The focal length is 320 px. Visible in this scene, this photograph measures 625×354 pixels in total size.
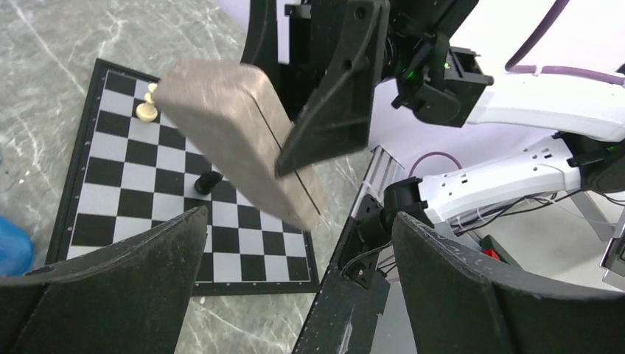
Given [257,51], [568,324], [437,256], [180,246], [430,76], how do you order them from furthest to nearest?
[430,76]
[257,51]
[180,246]
[437,256]
[568,324]

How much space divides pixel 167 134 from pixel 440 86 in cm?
34.7

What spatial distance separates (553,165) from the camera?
15.78 inches

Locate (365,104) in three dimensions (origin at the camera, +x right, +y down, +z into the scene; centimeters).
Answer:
(3.8, -5.2, 22.1)

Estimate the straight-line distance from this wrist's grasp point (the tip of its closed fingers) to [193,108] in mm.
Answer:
78

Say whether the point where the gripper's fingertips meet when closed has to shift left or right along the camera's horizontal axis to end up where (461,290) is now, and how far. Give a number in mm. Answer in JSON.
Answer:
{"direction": "right", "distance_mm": 44}

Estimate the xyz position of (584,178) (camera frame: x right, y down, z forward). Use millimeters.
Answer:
(338, -1, 389)

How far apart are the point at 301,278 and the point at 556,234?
0.861 metres

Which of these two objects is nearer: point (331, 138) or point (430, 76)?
point (331, 138)

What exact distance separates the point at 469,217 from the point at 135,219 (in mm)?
751

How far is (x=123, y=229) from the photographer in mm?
341

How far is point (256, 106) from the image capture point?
0.165 m

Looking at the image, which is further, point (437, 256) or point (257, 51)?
point (257, 51)

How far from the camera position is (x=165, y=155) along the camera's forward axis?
1.363ft

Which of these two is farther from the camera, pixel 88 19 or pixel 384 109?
pixel 384 109

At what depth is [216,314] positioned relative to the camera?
376mm

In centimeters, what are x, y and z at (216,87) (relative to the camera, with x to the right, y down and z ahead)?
(-4.9, -4.7, 16.2)

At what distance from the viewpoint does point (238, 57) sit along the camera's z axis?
65.1 centimetres

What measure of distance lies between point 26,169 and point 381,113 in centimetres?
64.3

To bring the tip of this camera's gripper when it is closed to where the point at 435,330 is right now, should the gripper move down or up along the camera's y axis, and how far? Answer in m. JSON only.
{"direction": "down", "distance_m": 0.029}

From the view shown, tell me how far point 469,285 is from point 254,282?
36.0cm

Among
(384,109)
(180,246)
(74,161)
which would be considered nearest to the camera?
(180,246)

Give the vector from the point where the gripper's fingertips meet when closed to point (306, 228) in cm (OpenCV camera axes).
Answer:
(0.2, 2.4, 11.8)

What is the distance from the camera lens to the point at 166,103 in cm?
17.3

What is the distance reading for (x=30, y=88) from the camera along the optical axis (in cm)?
37.7

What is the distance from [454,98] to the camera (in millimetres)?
301

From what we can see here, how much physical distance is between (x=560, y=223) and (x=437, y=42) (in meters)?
0.885
